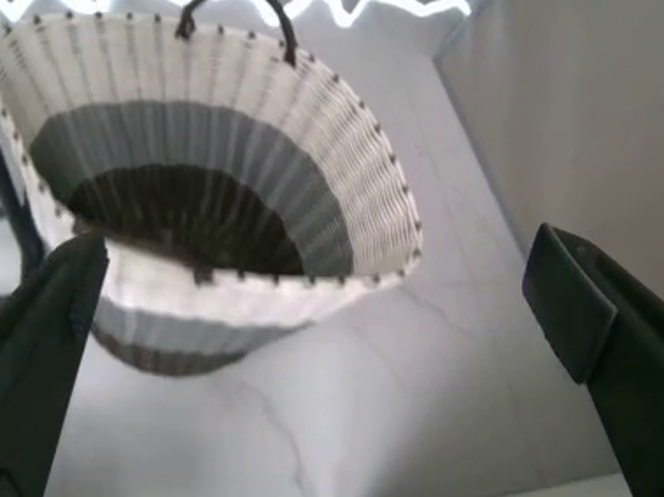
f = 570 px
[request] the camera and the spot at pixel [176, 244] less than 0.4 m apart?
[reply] no
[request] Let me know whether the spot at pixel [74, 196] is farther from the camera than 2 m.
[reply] no
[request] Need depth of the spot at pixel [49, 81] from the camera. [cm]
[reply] 69.4 cm
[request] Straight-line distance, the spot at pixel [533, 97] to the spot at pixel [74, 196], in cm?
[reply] 96.6 cm
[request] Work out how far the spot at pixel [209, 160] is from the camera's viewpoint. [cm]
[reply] 91.0 cm
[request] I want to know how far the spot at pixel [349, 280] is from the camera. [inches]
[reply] 23.9 in
